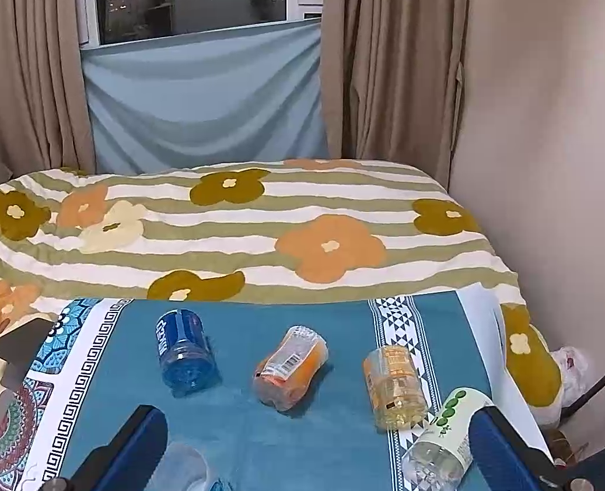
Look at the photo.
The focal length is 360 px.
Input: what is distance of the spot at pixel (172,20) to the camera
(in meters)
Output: About 1.278 meters.
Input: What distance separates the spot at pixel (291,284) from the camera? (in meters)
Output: About 0.833 meters from the camera.
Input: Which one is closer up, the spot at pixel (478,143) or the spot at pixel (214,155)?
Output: The spot at pixel (478,143).
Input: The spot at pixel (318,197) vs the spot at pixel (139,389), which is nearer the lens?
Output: The spot at pixel (139,389), it seems.
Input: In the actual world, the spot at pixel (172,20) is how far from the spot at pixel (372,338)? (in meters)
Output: They're about 1.548 meters apart.
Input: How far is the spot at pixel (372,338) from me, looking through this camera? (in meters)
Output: Its depth is about 0.464 meters.
